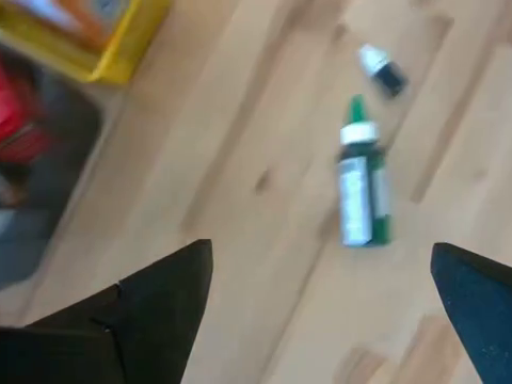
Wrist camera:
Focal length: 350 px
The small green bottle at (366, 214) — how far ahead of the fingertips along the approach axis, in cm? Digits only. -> 14.1
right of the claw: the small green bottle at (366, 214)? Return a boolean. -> True
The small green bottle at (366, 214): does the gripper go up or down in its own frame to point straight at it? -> down
